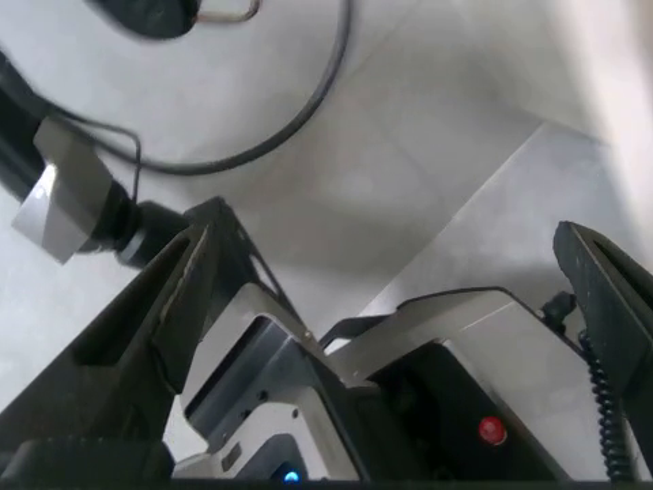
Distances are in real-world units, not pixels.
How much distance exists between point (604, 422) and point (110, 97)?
2.242ft

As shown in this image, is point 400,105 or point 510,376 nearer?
point 510,376

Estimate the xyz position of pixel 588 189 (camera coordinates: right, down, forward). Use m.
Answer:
(0.448, -0.094, 0.727)

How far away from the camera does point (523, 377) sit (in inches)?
18.14

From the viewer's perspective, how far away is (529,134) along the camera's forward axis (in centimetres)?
85.3

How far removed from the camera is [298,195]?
2.565 feet

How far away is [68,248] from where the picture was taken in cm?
47.5

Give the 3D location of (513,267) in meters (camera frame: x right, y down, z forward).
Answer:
(0.329, 0.040, 0.759)

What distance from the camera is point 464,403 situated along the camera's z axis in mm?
499

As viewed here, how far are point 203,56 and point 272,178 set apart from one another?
0.21 metres

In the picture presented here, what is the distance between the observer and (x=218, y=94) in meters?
0.65

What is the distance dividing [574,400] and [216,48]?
0.60 metres

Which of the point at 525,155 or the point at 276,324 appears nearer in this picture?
the point at 276,324

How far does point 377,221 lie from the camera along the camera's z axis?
2.854 ft

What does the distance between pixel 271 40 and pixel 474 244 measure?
1.663 feet

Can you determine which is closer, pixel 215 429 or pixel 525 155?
pixel 215 429

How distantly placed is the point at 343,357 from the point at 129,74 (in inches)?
18.76

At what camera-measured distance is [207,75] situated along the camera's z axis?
2.058 feet

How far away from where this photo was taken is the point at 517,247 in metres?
0.77

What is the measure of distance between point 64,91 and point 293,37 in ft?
1.01

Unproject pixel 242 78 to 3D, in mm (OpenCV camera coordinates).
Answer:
(-119, -238, 642)
